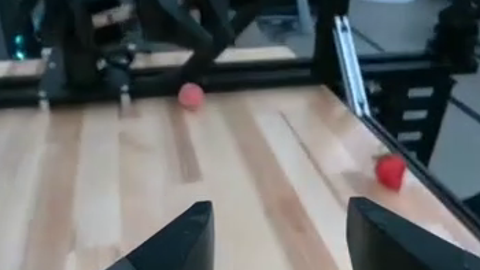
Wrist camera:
(1) How big is the sideways gap from the hand to the strawberry at x=391, y=170, and which way?
Solution: right: 15.6 cm
(2) What distance along the pointing axis separates the jaws from the strawberry at x=391, y=170?
Solution: 34.8 cm
